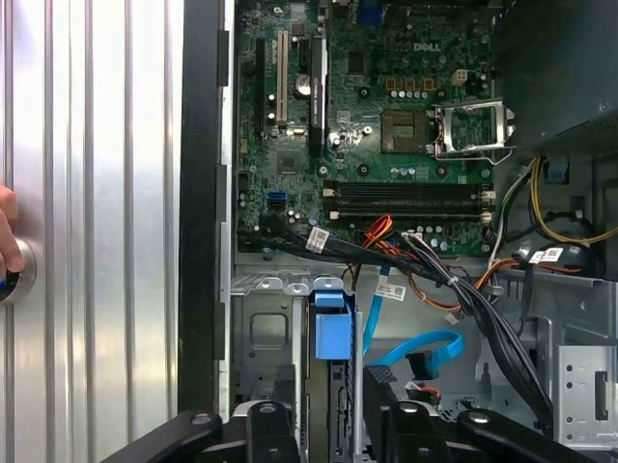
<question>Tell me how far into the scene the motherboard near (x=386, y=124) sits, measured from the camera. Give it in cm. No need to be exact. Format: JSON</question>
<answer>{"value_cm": 36}</answer>
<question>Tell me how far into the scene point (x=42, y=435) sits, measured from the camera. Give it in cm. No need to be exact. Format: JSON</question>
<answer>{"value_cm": 38}</answer>
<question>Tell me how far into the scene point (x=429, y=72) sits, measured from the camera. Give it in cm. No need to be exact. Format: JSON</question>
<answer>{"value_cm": 37}</answer>
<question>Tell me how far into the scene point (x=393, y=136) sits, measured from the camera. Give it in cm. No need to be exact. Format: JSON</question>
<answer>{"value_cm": 37}</answer>
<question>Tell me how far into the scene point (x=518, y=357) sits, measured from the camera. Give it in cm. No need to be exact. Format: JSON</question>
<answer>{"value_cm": 27}</answer>
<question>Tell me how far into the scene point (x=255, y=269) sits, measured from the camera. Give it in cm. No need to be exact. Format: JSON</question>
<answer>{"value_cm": 37}</answer>
